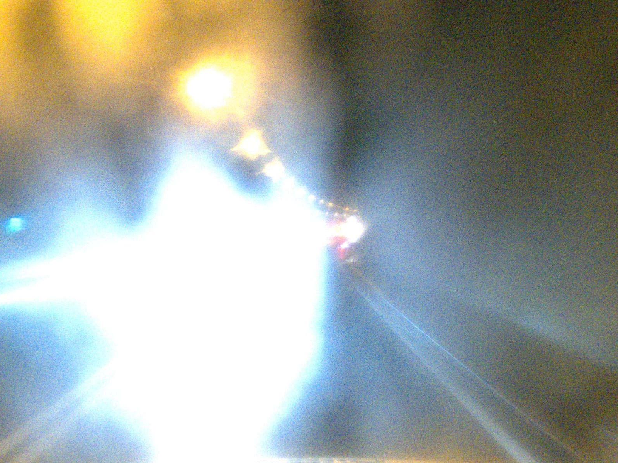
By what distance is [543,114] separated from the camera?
8290 mm

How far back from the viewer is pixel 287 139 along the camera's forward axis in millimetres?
26259

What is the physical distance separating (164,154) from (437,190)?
1624 centimetres

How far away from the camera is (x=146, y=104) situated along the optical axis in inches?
715

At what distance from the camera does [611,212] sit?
669cm

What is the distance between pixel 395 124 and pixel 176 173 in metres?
15.9

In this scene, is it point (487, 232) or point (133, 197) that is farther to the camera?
point (133, 197)

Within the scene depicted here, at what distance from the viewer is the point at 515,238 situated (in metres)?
9.50

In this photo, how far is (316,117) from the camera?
810 inches

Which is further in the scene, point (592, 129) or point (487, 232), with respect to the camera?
point (487, 232)

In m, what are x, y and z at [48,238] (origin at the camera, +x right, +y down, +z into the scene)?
(-7.15, 0.19, 17.06)

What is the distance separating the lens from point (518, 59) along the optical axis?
347 inches

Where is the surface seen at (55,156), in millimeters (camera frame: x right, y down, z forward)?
(-7241, -2045, 17729)

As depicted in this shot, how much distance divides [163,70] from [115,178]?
9289 mm

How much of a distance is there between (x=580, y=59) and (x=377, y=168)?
64.6 ft

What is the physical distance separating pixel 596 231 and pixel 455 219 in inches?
254

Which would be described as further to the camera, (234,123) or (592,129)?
(234,123)

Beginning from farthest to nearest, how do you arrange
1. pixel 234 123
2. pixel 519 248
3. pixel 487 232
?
pixel 234 123 → pixel 487 232 → pixel 519 248

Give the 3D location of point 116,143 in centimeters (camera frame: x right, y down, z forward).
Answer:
(-684, -298, 2202)

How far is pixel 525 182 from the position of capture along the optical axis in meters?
9.16

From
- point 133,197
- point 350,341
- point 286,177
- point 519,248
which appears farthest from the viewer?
point 286,177

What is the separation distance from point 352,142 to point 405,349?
18.5m

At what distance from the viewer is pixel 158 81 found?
15.6m
